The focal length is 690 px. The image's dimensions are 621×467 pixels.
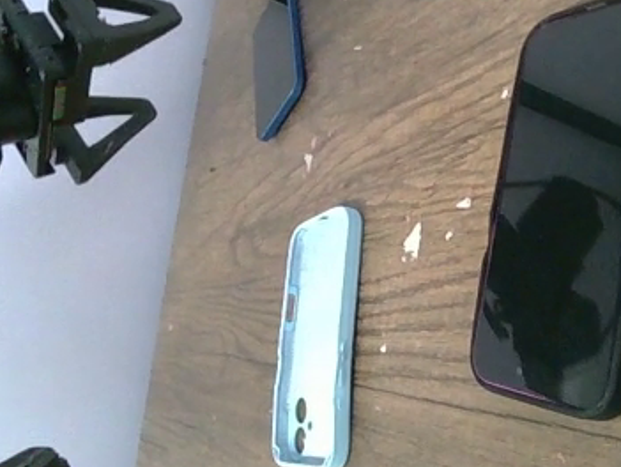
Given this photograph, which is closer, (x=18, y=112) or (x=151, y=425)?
(x=18, y=112)

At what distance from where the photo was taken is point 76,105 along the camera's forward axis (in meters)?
0.428

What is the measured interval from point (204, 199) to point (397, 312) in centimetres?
40.5

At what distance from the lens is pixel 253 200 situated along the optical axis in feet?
1.916

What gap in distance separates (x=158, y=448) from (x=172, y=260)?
0.204 meters

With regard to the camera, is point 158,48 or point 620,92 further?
point 158,48

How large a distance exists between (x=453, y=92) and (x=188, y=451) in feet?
1.370

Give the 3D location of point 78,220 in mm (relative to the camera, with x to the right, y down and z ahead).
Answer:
(-263, -15, 825)

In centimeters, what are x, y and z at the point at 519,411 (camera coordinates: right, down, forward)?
(8.1, 6.9, 26.0)

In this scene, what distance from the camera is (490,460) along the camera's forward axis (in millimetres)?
269

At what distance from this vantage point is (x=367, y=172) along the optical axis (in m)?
0.411

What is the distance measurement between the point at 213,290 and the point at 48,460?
54.9 cm

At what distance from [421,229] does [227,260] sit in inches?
11.76

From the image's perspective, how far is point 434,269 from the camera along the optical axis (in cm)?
33.1

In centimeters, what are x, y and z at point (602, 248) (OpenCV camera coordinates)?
(9.8, 0.5, 22.3)

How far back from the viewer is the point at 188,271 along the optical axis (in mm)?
723

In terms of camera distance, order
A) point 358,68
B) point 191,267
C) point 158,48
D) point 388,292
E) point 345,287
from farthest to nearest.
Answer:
point 158,48, point 191,267, point 358,68, point 345,287, point 388,292

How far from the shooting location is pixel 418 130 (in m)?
0.368

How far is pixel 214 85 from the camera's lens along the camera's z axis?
0.773 m

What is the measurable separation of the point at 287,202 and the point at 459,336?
0.786ft

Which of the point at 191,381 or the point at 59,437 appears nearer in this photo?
the point at 191,381

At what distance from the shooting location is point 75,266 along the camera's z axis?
81.8cm

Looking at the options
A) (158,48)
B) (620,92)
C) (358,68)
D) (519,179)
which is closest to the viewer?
(620,92)
